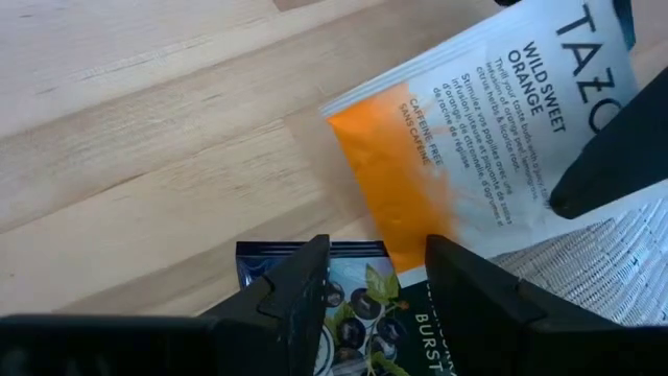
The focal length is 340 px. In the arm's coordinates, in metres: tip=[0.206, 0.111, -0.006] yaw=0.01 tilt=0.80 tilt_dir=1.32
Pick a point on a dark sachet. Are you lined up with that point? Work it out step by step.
Dark sachet: pixel (360, 314)
Going straight down, the gripper lands at: (362, 254)
Offset right in the picture: about -0.001 m
Offset up in the picture: about -0.020 m
Picture right, in the arm's axes = (cos(yaw), sin(yaw)) = (cos(0.01), sin(0.01)) = (1.000, 0.010)
Picture up, in the arm's axes = (-sin(yaw), cos(yaw)) = (-0.010, 1.000)
Move = offset right * picture right + offset up * picture up = -0.001 * (1.000, 0.010) + (-0.020) * (-0.010, 1.000) = (-0.001, -0.020) m
New position = tip + move = (0.206, 0.111) + (-0.001, -0.020) = (0.205, 0.091) m
Distance to move = sqrt((-0.001)^2 + (-0.020)^2) = 0.02002 m
Lined up (within 0.02 m)? 0.02002 >= 0.02, so no
